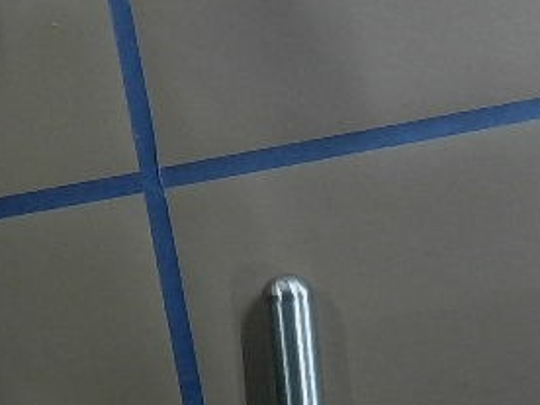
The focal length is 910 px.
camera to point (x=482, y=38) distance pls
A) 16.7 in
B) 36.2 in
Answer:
A)
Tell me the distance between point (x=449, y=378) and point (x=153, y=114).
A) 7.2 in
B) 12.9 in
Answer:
A)
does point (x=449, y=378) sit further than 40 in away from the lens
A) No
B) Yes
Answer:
A)
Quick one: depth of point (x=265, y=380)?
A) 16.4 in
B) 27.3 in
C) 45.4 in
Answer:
A)
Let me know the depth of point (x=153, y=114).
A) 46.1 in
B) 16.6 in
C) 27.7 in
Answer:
B)
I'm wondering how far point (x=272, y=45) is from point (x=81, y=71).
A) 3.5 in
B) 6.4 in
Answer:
A)
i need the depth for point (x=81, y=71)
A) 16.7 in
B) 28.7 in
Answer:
A)
